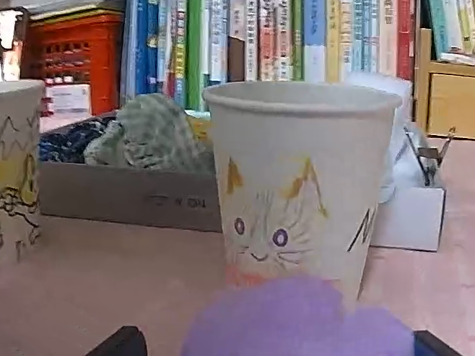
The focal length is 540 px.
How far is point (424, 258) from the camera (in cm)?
27.0
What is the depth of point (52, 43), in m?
0.62
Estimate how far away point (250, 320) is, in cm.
12.9
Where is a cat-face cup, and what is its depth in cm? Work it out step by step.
Location: (297, 188)
Edge pixels: (216, 172), (380, 198)
Size in pixels = sqrt((380 - 216)^2 + (198 - 172)^2) = 166 px
Physical size: about 6.1 cm
Distance = focal length * physical size / size in pixels = 540 * 6.1 / 166 = 19.8 cm
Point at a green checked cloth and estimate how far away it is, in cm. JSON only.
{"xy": [150, 141], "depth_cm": 33.3}
